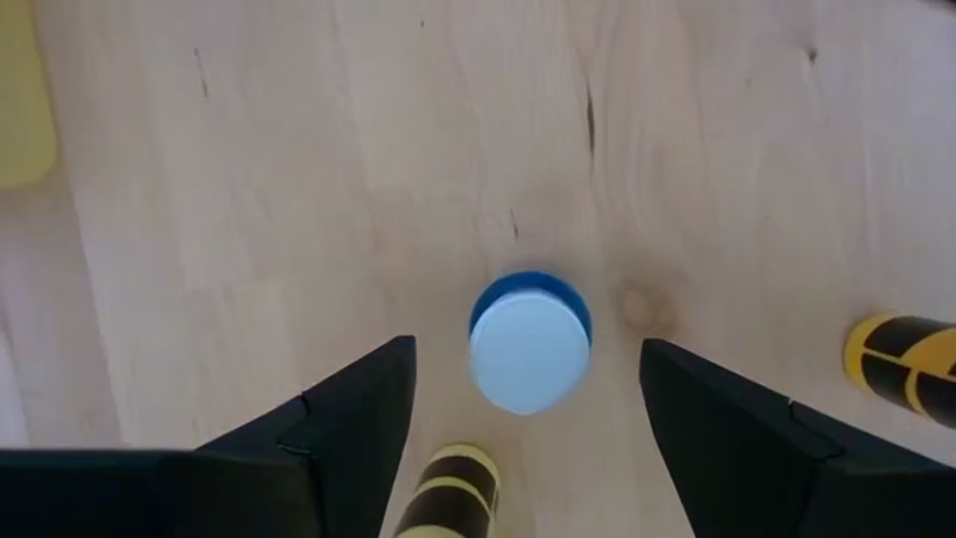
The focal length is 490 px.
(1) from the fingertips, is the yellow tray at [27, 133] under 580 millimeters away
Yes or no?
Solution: Yes
